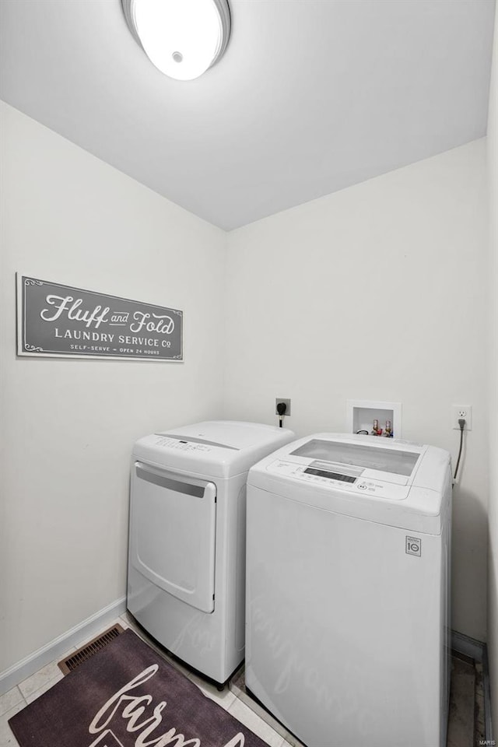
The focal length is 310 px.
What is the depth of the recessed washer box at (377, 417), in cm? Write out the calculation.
Endpoints: (347, 416), (401, 421)
Actual span ≈ 31.1 cm
Apparent span = sqrt((401 - 347)^2 + (421 - 416)^2) = 54 px
Distance from the camera = focal length * actual span / apparent span = 310 * 31.1 / 54 = 178.5 cm
